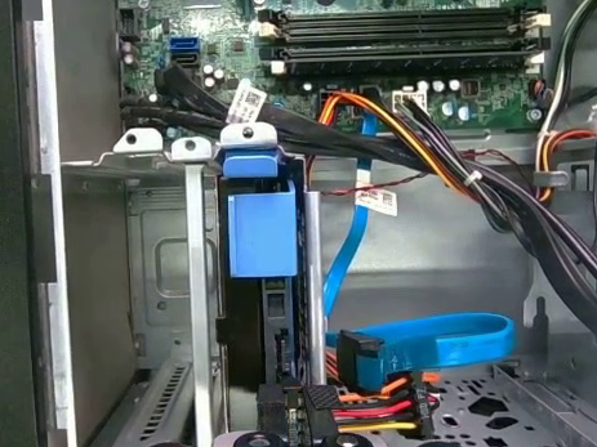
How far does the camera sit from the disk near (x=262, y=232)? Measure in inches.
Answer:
6.3 inches
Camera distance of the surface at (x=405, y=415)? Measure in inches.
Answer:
7.0 inches
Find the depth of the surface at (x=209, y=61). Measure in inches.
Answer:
11.4 inches
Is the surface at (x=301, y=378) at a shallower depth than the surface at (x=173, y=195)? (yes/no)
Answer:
yes
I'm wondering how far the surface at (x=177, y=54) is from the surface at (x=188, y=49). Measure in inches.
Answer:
0.3 inches
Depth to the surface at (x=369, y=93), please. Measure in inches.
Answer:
10.8 inches
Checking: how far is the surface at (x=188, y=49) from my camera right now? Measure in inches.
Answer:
11.2 inches
